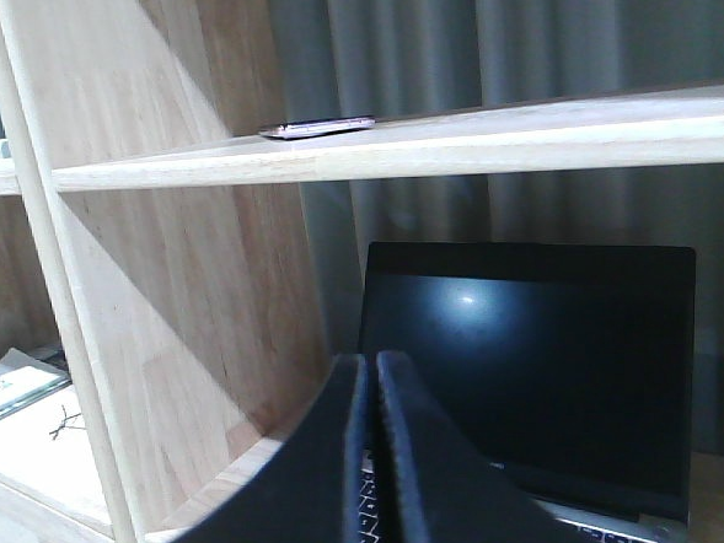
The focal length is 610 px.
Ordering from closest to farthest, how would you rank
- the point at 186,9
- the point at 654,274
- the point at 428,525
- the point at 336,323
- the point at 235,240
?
the point at 428,525
the point at 654,274
the point at 186,9
the point at 235,240
the point at 336,323

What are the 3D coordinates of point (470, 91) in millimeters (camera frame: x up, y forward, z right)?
(193, 645, 116)

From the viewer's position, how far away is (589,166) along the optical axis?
0.257 metres

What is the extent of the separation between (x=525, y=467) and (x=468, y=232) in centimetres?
25.4

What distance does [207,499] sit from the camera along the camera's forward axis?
0.603 m

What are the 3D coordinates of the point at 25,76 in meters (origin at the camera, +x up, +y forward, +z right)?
(0.145, 0.453, -0.250)

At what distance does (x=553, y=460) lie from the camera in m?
0.524

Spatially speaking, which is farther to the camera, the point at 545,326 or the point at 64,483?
the point at 64,483

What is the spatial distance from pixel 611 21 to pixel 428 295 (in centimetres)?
31.1

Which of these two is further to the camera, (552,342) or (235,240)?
(235,240)

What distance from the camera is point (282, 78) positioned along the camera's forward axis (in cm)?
71.2

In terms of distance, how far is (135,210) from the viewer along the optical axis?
53.7 centimetres

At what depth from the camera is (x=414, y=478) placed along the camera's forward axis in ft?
0.248

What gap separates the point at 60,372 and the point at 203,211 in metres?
0.505

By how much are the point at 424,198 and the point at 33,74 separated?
402 millimetres

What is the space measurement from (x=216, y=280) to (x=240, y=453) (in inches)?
7.45

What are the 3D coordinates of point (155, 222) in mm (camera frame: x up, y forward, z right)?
(44, 554, -187)

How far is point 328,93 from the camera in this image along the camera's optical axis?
0.722 m

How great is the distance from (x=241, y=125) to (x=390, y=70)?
17.8cm

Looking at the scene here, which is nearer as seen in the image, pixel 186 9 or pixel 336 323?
pixel 186 9

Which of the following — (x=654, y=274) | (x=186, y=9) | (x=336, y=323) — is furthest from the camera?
(x=336, y=323)

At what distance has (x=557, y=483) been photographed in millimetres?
520

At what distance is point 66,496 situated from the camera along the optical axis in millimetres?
644
